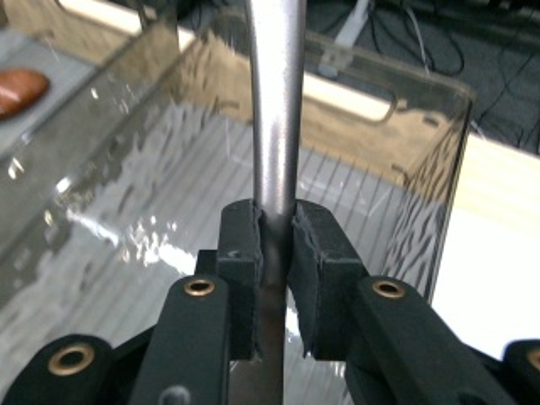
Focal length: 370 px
Next, the distance between the surface at (309, 149) and the slim metal utensil handle seen at (277, 110). In mm, please.
189 mm
Roughly how far is the surface at (513, 98) from the surface at (71, 198) in the actual scene? In mm, please.
1547 mm
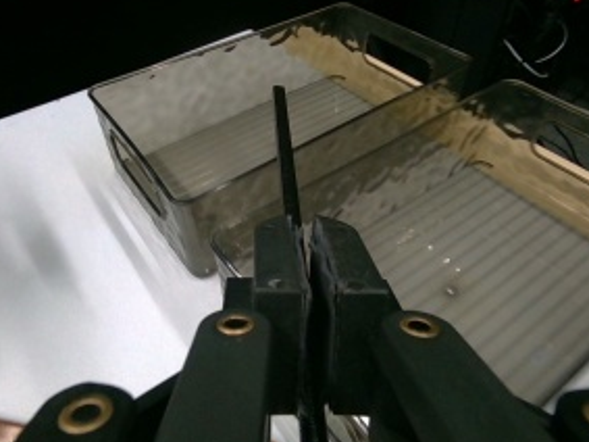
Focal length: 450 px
Next, the distance between the surface at (379, 230) and the surface at (57, 217). In mm, please.
252 mm
Roughly how far is the surface at (408, 153) from the surface at (346, 149) in the actual scene? In mm, please.
42 mm
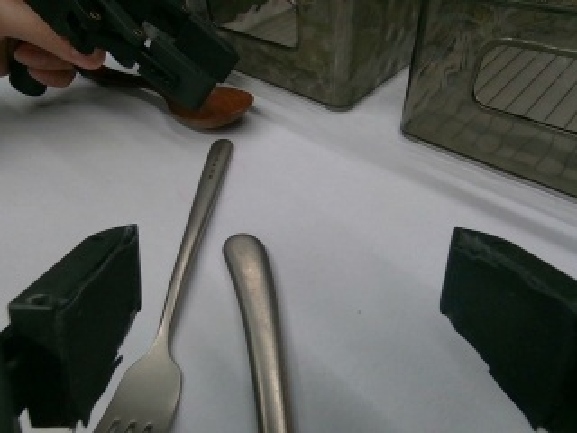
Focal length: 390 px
Next, the distance between the metal fork seen at (181, 271) and the surface at (422, 412). In mm, please.
104 mm
Roughly how far is the surface at (174, 181) from the surface at (448, 46) in the actual scene? In mm, please.
149 mm
